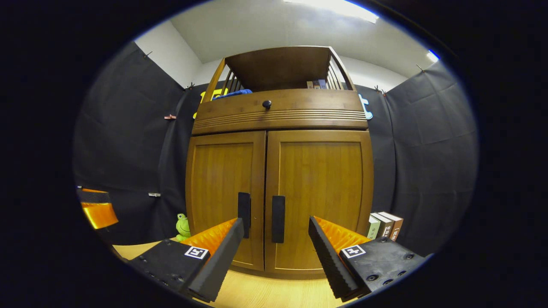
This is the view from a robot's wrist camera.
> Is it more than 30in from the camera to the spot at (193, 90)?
Yep.
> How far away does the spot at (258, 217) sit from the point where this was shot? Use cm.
~32.5cm.
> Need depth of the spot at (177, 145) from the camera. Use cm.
~86.3cm.
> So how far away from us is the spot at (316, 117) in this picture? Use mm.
~340mm.
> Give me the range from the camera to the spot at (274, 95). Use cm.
~38.6cm.
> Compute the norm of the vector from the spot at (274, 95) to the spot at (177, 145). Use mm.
~900mm.
